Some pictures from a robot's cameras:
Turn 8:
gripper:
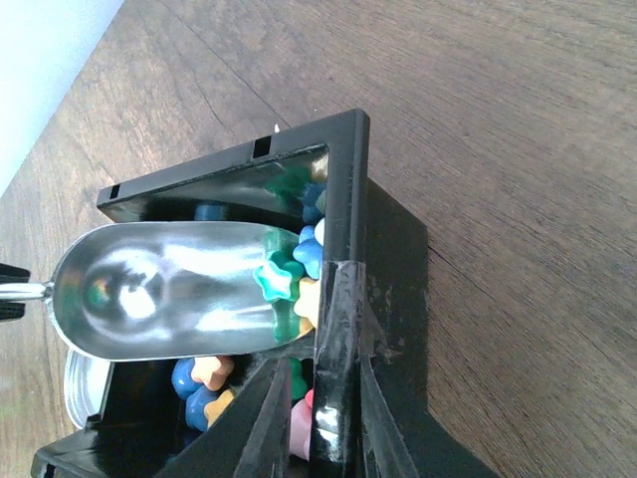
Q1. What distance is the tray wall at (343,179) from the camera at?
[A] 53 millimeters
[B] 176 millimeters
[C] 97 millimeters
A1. [C] 97 millimeters

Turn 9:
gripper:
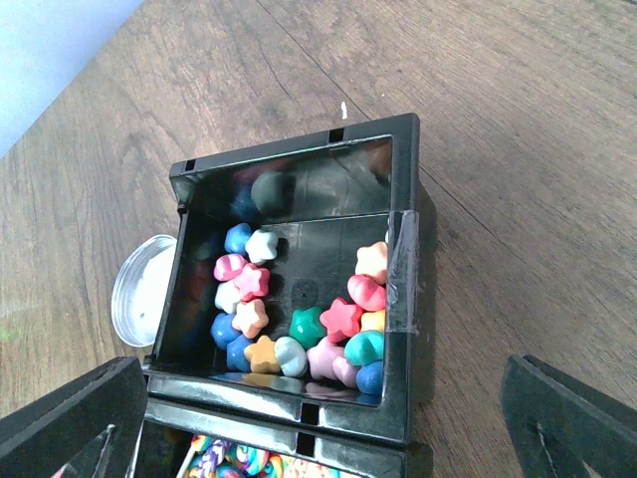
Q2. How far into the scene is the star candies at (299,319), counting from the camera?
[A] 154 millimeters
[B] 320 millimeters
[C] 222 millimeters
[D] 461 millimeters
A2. [C] 222 millimeters

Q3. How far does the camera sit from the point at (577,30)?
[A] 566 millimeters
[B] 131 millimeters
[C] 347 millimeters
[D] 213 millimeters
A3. [D] 213 millimeters

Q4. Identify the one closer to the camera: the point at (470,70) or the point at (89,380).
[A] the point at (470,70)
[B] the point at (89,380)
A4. [B] the point at (89,380)

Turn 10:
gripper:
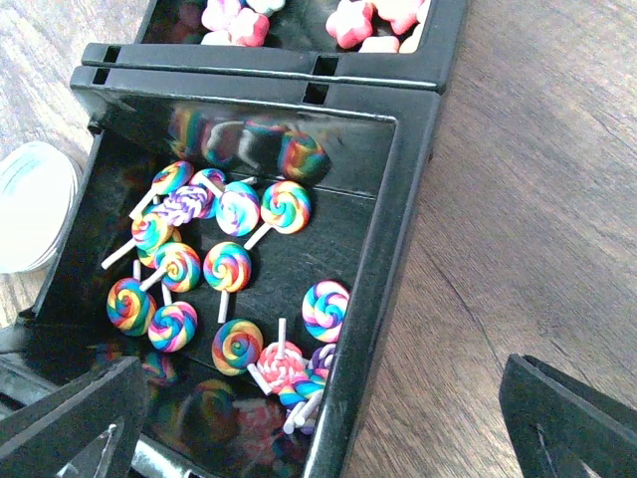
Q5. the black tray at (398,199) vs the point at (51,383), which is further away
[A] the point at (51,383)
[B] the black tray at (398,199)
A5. [A] the point at (51,383)

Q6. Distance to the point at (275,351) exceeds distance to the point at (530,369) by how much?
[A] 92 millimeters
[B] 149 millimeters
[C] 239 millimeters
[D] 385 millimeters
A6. [A] 92 millimeters

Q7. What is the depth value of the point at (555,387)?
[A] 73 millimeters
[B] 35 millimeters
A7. [A] 73 millimeters

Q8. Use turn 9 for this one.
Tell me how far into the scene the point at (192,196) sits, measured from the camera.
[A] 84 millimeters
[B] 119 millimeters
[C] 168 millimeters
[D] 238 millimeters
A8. [D] 238 millimeters

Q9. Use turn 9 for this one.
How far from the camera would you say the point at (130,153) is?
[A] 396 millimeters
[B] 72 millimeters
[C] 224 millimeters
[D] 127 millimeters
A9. [A] 396 millimeters

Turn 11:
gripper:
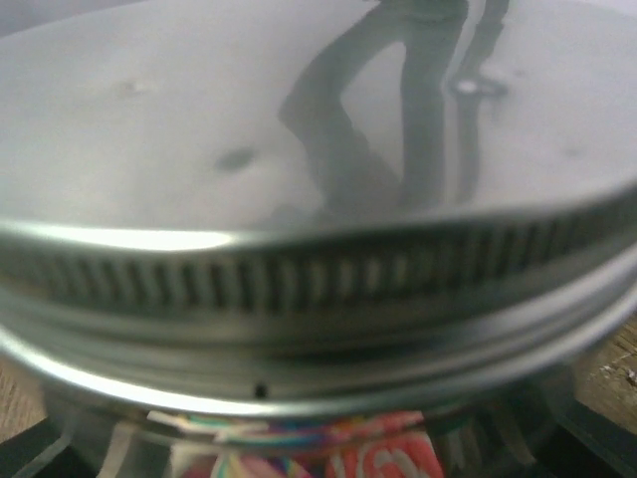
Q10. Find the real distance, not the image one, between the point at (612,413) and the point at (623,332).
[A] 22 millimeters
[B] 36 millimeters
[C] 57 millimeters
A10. [B] 36 millimeters

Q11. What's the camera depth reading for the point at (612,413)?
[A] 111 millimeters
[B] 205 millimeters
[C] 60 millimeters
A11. [A] 111 millimeters

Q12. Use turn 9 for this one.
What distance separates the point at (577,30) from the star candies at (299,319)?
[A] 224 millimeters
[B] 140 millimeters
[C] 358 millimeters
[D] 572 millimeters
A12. [A] 224 millimeters

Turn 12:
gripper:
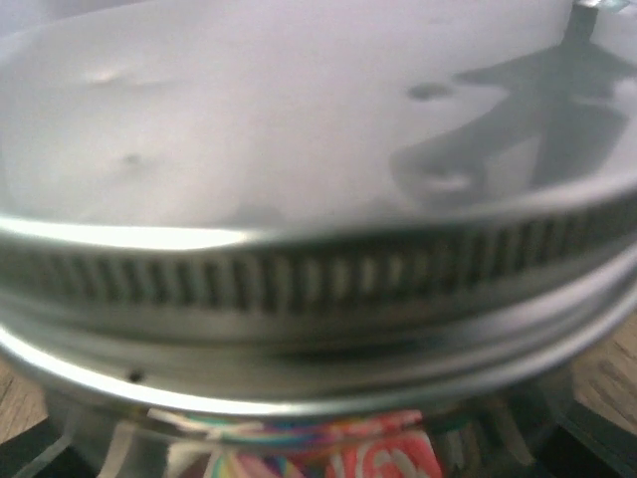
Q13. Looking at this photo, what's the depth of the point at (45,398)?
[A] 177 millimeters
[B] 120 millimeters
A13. [B] 120 millimeters

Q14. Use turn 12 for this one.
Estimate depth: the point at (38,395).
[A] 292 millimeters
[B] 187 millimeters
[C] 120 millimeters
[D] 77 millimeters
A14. [C] 120 millimeters

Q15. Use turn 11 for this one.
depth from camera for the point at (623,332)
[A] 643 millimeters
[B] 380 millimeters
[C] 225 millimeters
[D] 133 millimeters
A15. [D] 133 millimeters

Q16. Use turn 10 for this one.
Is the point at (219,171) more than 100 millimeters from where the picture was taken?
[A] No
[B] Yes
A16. [B] Yes

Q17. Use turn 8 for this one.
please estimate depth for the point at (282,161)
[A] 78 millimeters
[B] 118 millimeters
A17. [B] 118 millimeters

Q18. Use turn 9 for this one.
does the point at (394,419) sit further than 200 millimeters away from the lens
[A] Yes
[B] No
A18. [B] No

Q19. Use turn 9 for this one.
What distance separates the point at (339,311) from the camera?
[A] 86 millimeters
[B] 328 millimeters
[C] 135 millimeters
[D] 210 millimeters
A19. [D] 210 millimeters

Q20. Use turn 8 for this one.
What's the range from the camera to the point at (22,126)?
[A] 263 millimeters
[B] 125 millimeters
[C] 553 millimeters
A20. [C] 553 millimeters

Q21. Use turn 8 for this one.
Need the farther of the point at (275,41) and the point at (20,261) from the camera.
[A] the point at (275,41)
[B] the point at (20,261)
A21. [B] the point at (20,261)

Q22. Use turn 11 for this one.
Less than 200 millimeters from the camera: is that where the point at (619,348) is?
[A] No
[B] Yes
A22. [B] Yes

